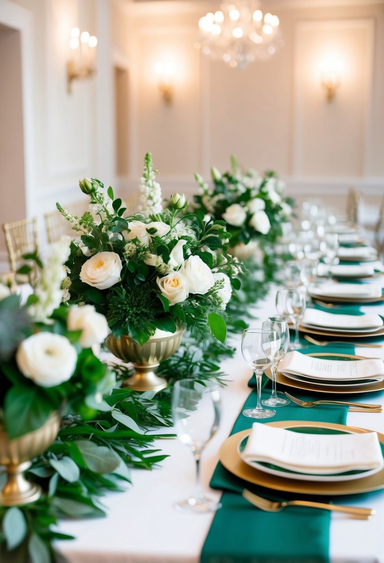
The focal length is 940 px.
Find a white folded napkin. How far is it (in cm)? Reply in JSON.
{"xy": [313, 450], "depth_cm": 148.7}
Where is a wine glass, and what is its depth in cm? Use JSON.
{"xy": [196, 430], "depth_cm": 133.7}
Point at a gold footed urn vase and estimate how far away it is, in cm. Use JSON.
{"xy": [145, 358], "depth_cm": 184.0}
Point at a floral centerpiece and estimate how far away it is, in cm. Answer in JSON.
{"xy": [150, 263], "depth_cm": 177.5}
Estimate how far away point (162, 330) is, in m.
1.763
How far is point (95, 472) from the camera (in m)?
1.435
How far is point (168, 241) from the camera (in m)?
1.799
